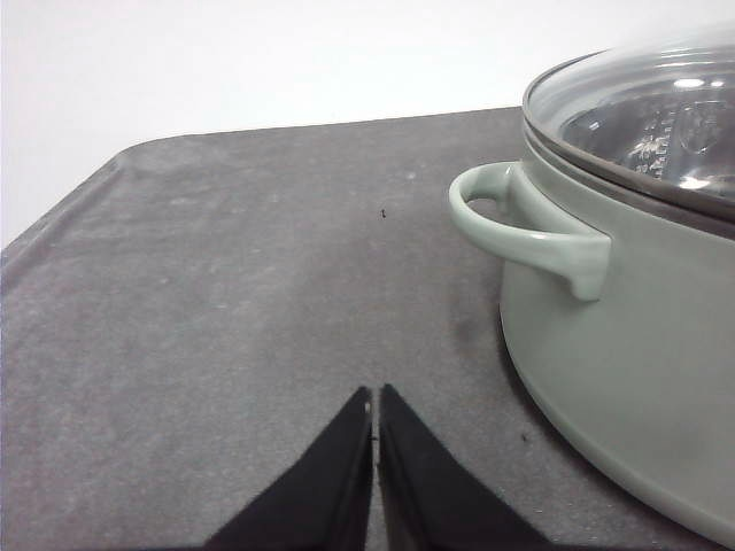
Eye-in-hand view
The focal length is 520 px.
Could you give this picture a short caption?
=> Pale green pot on a grey surface
What's the distance from my viewpoint to the surface at (248, 148)? Measure in centimetres. Leave out the unit.
=> 68.4
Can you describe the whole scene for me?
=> A pale green pot with a clear lid and a looped side handle sits at the right edge of a mostly bare grey surface. The dark tips of a gripper reach in from the bottom, and the background behind the surface is plain and whitish.
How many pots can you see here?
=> There is one pot, partly out of view.
Which is closer: the surface at (497, 100), the surface at (637, 75)?
=> surface at (637, 75)
Tell me which of the grey worktop at (231, 299) and the surface at (199, 63) is more distant from the lens.
=> surface at (199, 63)
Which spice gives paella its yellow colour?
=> Saffron
